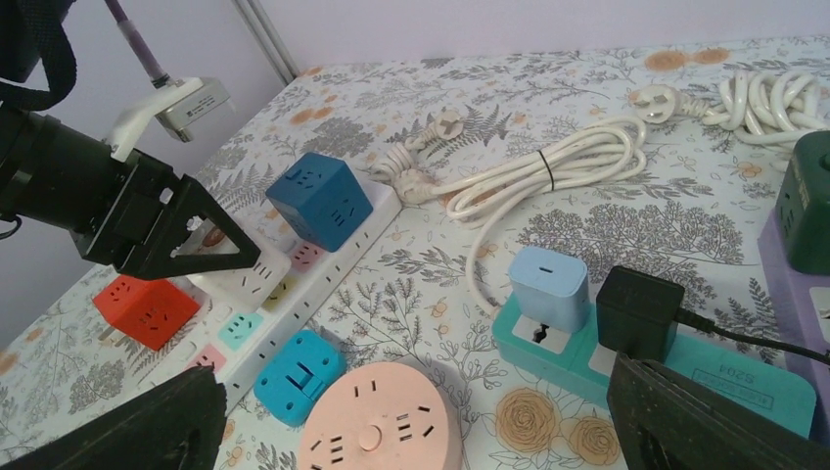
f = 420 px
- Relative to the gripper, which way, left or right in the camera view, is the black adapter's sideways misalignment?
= right
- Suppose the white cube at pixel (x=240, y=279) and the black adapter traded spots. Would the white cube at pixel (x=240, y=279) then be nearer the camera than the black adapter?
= yes
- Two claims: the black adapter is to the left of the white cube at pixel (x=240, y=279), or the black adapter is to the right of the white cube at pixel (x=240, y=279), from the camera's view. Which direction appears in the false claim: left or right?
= left
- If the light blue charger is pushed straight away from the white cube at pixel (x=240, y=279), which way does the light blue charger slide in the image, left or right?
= right
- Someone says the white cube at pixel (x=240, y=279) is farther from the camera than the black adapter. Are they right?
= yes
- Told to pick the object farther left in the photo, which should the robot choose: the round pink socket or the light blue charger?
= the round pink socket
